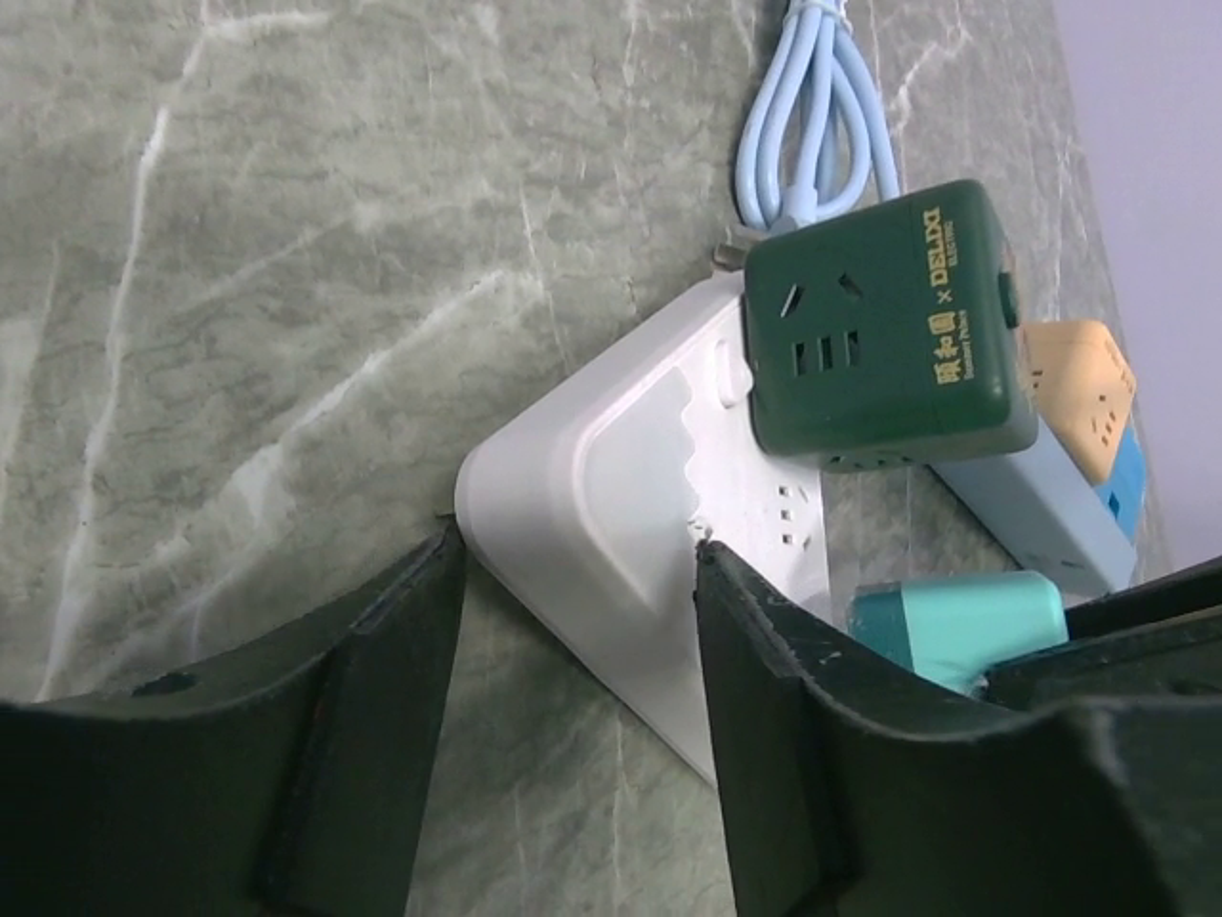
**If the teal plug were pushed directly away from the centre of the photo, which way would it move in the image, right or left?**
Right.

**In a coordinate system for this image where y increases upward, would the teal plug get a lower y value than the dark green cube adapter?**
Yes.

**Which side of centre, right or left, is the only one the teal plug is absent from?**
Left.

